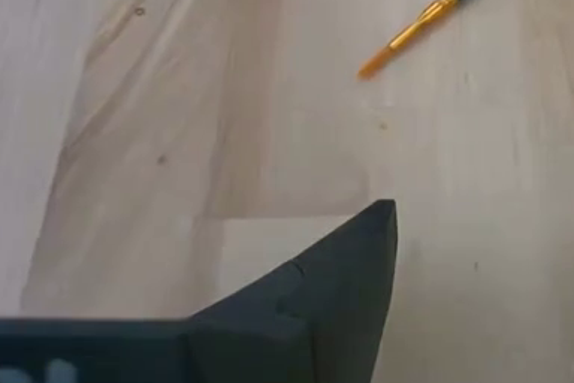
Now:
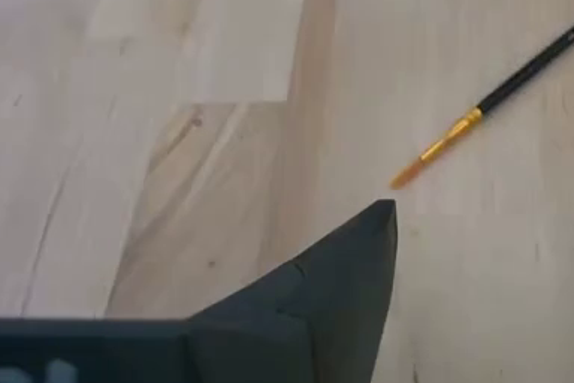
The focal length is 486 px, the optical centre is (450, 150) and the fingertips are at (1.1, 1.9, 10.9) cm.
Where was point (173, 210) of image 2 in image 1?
[117, 105]
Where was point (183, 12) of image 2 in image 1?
out of view
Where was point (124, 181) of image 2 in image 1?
[60, 79]
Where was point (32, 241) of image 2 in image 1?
out of view
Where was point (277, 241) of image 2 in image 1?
[233, 135]
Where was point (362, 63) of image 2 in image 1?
out of view
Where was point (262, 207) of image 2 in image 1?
[216, 100]
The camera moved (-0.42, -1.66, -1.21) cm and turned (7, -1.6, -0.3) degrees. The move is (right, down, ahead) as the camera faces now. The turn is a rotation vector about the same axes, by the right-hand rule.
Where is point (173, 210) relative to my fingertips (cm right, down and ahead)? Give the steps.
Match in image 1: (117, 105)
Lens distortion: small
With the camera's turn undone = (117, 105) rotated by (-7, 1.6, 0.3) degrees = (138, 163)
Disparity in y = 163 - 210 = -47 px
Pixels from centre = 163 - 150 = 13 px
Depth = (focal length · move down - pixels from centre · move ahead) / disparity = (486 · (-1.66) - 13 · (-1.21)) / (-47) = (-806.76 - (-15.73)) / (-47) = -791.03 / (-47) = 16.8 cm
Right of the camera = (x - centre x) · depth / focal length = (173 - 450) · 16.8 / 486 = -9.6 cm
Down from the camera = (y - centre y) · depth / focal length = (210 - 150) · 16.8 / 486 = 2.1 cm
Offset = (right, down, depth) - fingertips = (-9.6, 2.1, 16.8) - (1.1, 1.9, 10.9) = (-10.7, 0.2, 5.9) cm
Would the fingertips close on that exact spot? no
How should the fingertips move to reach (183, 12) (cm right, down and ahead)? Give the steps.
Match in image 1: out of view, so can't triangulate
Depth by eye ≈ 20.5 cm
Right of the camera ≈ -11.4 cm
Down from the camera ≈ -5.9 cm
Offset = (right, down, depth) - fingertips = (-11.4, -5.9, 20.5) - (1.1, 1.9, 10.9) = (-12.5, -7.8, 9.6) cm
Would the fingertips close on that exact spot? no
